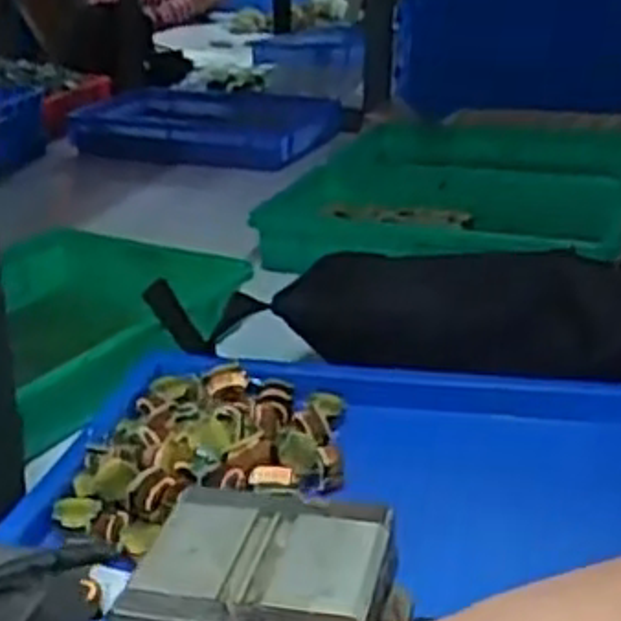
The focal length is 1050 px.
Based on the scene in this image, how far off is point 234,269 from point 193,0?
1.984 metres

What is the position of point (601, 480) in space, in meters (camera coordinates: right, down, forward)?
(0.214, 0.125, 0.778)

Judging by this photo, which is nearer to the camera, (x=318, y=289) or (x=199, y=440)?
(x=199, y=440)

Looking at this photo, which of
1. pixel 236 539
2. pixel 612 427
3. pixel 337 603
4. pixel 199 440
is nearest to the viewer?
pixel 337 603

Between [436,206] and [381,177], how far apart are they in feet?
0.264

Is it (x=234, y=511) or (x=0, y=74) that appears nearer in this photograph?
(x=234, y=511)

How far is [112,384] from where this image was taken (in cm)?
76.9

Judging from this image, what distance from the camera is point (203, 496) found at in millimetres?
443

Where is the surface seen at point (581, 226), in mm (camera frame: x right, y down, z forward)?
(320, -97, 1272)

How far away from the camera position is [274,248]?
41.61 inches

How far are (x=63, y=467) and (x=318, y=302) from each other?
0.232m

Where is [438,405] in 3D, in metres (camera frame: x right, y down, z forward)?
(0.094, 0.070, 0.779)

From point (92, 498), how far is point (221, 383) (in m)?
0.148

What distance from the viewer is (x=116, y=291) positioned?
39.06 inches

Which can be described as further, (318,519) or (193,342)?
(193,342)

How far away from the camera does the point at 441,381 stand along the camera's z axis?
2.564ft

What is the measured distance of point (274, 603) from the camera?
0.376m

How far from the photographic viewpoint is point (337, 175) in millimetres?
1303

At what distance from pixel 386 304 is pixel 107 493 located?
25.3cm

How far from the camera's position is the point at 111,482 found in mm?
655

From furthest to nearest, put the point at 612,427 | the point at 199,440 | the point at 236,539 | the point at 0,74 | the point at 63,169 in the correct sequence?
the point at 0,74, the point at 63,169, the point at 612,427, the point at 199,440, the point at 236,539

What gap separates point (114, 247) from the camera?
1000 millimetres

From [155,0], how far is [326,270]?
2.040 metres
